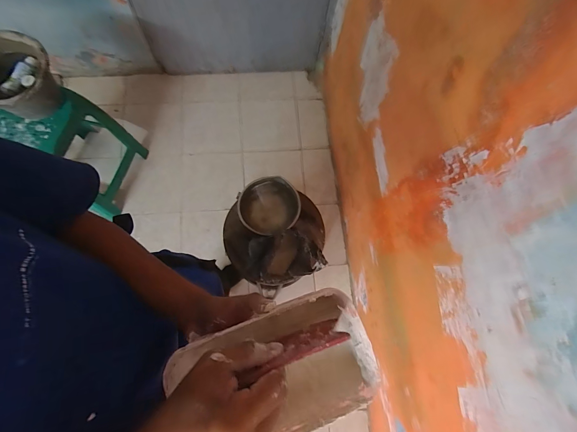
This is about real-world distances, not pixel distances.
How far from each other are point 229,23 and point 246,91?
11.79 inches

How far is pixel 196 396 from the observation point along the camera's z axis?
0.663 feet

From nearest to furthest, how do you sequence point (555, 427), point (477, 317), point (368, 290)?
1. point (555, 427)
2. point (477, 317)
3. point (368, 290)

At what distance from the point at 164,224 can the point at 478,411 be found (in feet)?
4.091

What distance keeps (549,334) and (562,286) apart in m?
0.075

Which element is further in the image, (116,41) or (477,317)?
(116,41)

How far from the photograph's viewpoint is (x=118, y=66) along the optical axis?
1402 millimetres

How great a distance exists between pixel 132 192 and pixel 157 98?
19.64 inches

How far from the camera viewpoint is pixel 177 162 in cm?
139.5

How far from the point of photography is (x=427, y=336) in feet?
2.383

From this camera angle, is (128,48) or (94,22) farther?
(128,48)

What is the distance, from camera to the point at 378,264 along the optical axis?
981 millimetres

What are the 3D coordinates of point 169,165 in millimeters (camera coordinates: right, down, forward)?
(-573, -244, 1394)

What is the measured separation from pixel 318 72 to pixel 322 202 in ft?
2.045

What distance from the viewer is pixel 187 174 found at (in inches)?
54.72

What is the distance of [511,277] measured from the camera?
1.512ft

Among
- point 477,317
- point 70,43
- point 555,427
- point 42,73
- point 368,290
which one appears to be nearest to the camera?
point 555,427

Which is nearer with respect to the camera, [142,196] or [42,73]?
[42,73]

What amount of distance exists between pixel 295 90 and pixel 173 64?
0.619 metres

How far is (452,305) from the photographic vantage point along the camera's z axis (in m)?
0.620

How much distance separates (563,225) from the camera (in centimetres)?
38.4

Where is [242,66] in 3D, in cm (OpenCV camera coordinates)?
(-23.4, -75.2, 147.7)

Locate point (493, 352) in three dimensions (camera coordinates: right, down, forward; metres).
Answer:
(0.348, 0.233, 0.512)
